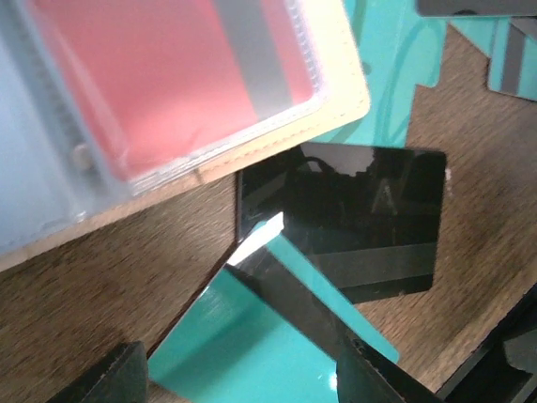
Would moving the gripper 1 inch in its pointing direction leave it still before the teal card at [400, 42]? Yes
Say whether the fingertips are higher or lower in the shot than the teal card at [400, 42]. Lower
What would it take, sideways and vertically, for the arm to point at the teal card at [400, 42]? Right: 2.1 inches / up: 3.0 inches
